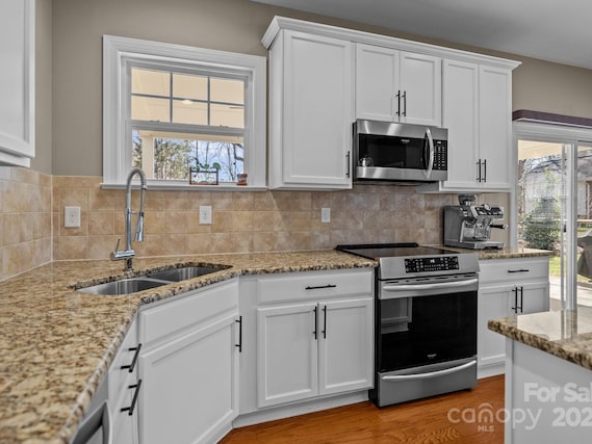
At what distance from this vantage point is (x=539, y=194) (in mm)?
3618

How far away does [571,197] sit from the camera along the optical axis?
12.2 feet

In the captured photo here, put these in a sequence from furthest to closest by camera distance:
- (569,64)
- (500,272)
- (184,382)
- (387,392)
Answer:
(569,64) → (500,272) → (387,392) → (184,382)

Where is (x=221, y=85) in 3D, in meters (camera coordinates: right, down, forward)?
(-0.55, -1.00, 2.70)

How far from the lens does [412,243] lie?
310cm

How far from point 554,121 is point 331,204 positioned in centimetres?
244

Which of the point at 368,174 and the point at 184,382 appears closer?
the point at 184,382

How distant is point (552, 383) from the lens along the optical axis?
89cm

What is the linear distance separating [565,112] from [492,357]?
2.72 m

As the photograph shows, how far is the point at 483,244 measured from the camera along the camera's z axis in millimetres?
2820

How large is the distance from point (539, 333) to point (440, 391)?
1.72m

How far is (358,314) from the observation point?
7.36ft

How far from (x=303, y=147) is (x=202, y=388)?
155 cm

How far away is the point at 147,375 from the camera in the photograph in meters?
1.41

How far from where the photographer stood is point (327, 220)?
113 inches

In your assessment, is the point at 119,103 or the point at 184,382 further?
the point at 119,103

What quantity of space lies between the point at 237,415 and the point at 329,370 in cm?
58

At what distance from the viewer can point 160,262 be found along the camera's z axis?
2.21 m

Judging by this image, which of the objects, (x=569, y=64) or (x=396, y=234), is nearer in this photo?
(x=396, y=234)

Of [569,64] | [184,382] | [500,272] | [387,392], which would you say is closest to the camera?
[184,382]

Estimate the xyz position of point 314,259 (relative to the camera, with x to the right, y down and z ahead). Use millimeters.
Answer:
(120, 241, 2361)

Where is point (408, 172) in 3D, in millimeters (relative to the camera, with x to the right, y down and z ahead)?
(809, -360, 2641)

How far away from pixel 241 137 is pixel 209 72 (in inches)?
19.9
